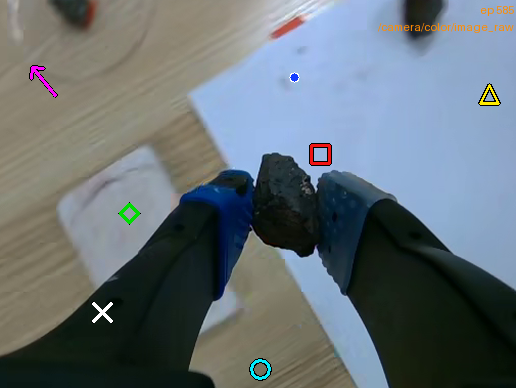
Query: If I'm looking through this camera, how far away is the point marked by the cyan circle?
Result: 20.7 cm.
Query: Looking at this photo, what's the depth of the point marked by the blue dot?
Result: 21.9 cm.
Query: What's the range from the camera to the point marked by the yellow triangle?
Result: 21.5 cm.
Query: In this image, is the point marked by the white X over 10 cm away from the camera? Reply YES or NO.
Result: NO.
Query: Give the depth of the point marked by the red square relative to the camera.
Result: 21.5 cm.
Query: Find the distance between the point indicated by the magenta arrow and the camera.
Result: 22.5 cm.
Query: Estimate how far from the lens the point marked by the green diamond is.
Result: 20.3 cm.
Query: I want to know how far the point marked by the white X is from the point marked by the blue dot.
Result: 17.8 cm.
